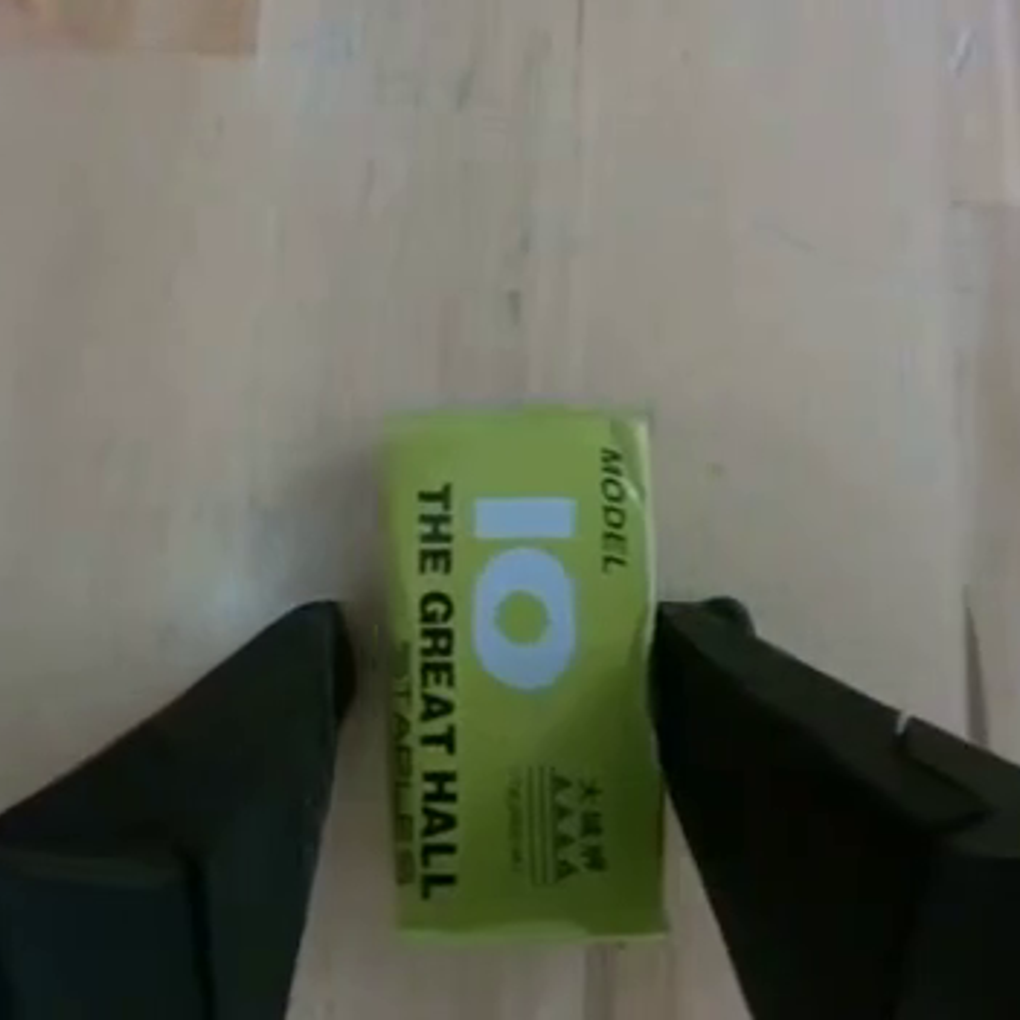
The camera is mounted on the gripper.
Looking at this picture, how long is the green packet lettered GREAT HALL? Answer in a sentence.
=> I'd guess 5.1 cm.
Is the breadth of the green packet lettered GREAT HALL smaller than 4 cm?
=> yes
